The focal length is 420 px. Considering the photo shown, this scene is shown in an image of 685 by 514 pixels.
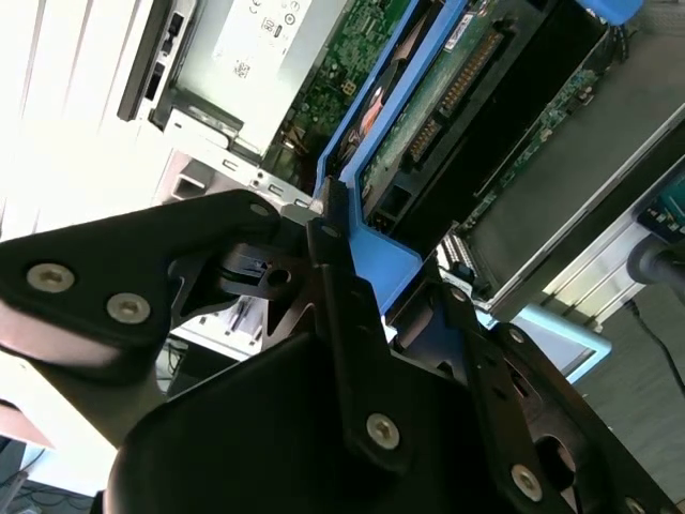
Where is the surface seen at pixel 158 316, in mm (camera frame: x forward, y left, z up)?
(69, 30, -10)

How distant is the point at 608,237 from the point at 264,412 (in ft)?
1.925

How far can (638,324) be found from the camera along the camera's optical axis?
1.689m

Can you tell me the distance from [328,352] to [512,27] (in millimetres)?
98

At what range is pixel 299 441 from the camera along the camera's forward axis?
64 millimetres

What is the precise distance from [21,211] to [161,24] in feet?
1.293

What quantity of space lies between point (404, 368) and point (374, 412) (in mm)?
22

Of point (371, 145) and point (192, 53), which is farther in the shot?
point (192, 53)

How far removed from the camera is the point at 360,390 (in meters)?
0.069

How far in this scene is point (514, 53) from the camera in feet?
0.371

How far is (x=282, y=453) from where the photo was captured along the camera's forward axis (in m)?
0.061

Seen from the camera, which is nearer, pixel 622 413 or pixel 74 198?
pixel 74 198

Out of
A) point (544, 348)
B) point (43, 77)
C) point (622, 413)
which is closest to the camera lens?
point (43, 77)

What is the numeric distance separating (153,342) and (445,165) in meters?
0.096

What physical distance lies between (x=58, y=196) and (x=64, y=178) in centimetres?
2.8

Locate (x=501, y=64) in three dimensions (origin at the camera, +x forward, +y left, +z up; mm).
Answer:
(115, -44, 52)

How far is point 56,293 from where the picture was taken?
0.064 metres

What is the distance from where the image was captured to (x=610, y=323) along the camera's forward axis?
168.6 centimetres

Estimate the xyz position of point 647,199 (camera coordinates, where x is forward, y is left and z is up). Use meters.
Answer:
(0.499, -0.364, 0.065)

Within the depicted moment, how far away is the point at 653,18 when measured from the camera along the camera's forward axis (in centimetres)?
36.2

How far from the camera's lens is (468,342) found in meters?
0.099

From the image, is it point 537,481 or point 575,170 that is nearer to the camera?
point 537,481

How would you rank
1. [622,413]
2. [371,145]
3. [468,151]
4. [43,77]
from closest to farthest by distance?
[468,151]
[371,145]
[43,77]
[622,413]
